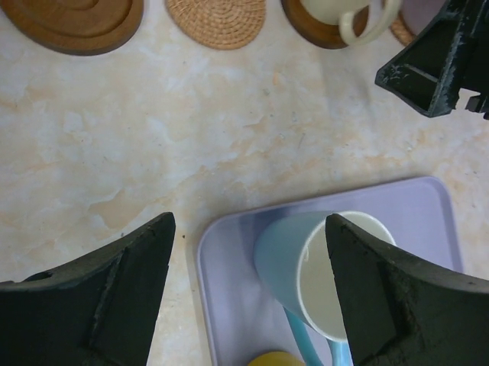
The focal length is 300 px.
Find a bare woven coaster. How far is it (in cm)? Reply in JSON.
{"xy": [221, 24], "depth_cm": 28.1}
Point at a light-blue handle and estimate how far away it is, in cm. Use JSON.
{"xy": [340, 351], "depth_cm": 18.8}
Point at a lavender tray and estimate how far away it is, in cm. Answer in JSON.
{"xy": [245, 319], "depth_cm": 26.8}
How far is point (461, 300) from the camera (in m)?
0.054
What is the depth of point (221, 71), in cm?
28.3
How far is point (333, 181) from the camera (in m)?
0.314
